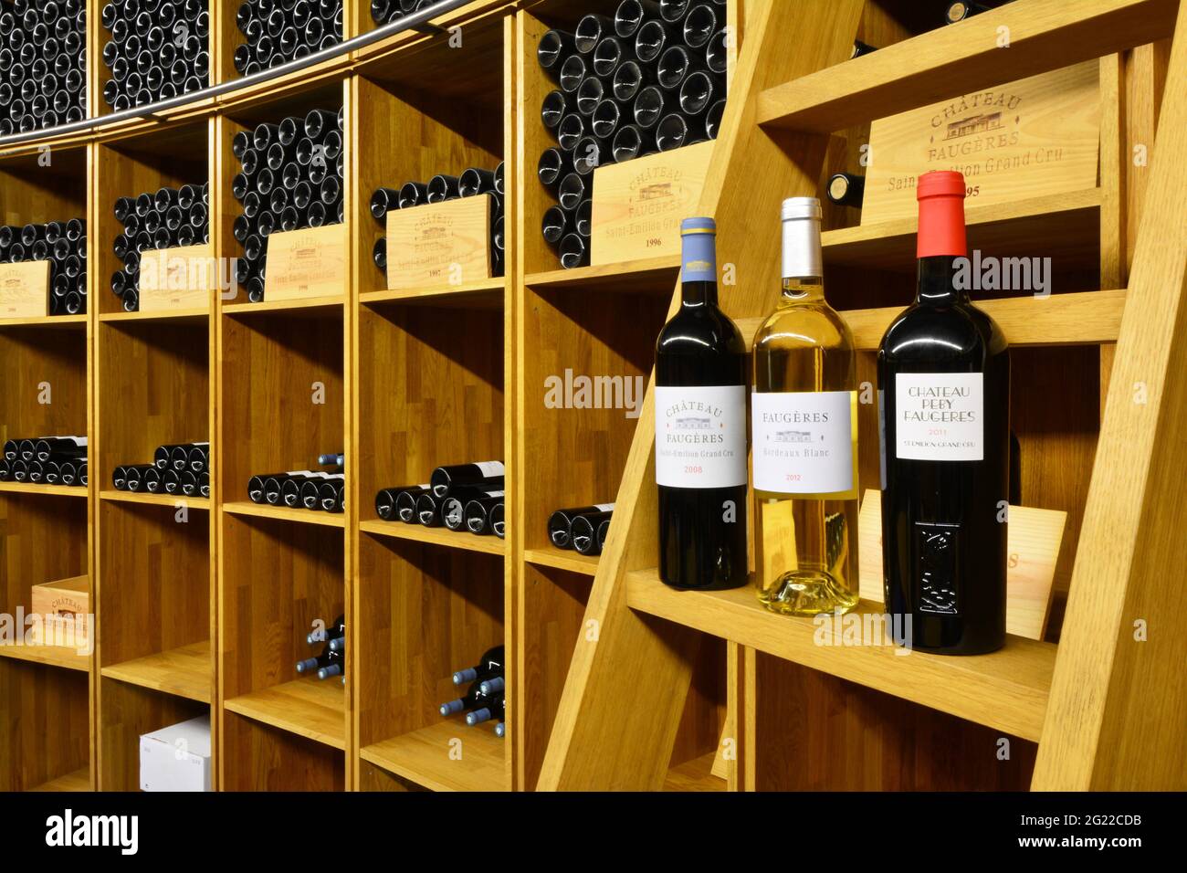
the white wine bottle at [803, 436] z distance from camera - 87.3 centimetres.
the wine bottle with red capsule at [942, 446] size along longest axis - 31.8 centimetres.
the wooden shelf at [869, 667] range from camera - 82.2 centimetres.
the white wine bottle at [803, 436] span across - 7.2 centimetres.
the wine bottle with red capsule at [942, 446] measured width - 8.2 centimetres.
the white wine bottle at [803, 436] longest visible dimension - 30.0 centimetres.
